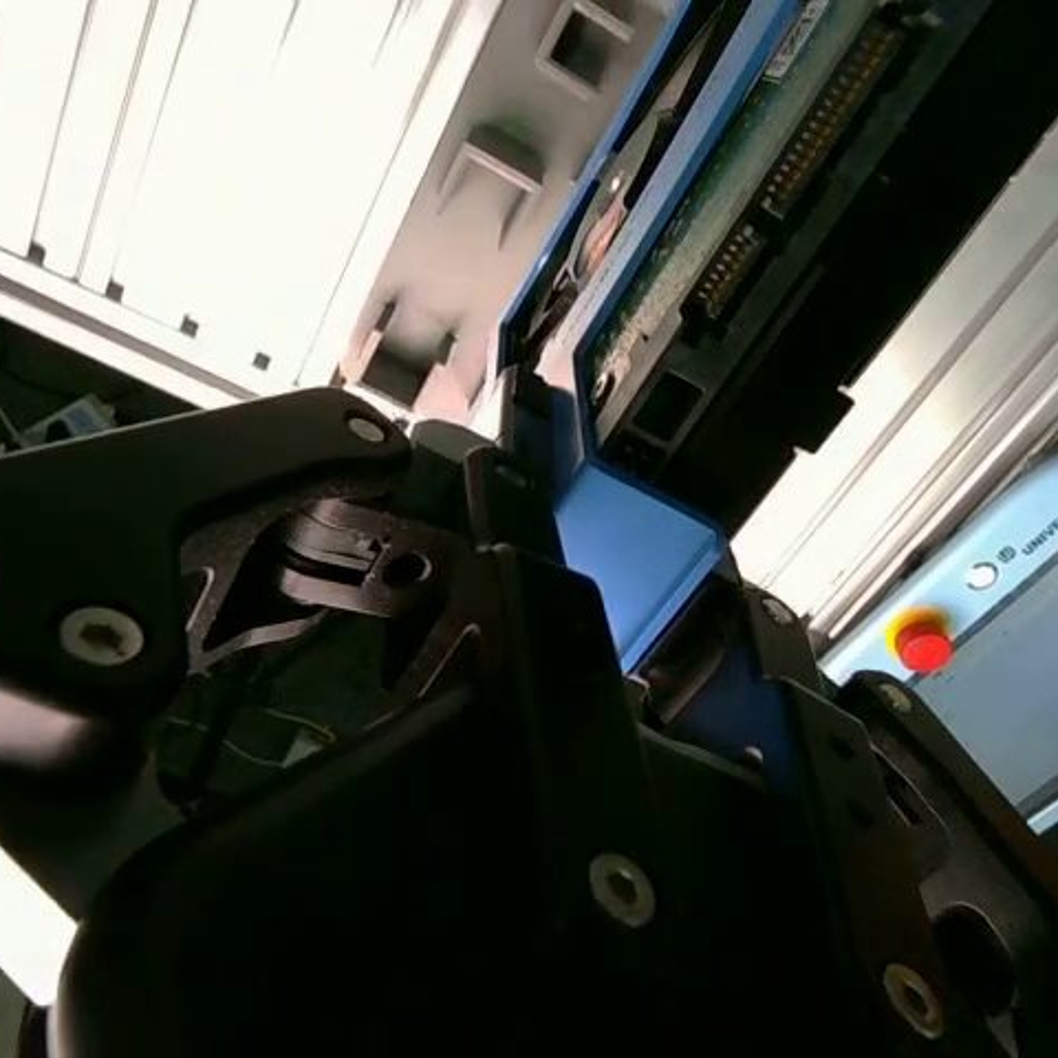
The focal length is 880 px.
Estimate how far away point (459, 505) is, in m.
0.11
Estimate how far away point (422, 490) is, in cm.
11.4
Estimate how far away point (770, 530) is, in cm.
51.5
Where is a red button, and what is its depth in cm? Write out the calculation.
Location: (922, 644)
Endpoints: (895, 648), (951, 648)
Apparent span = 951 - 895 = 56 px
Real span: about 3.0 cm
Depth = focal length * real span / apparent span = 880 * 3.0 / 56 = 47.1 cm
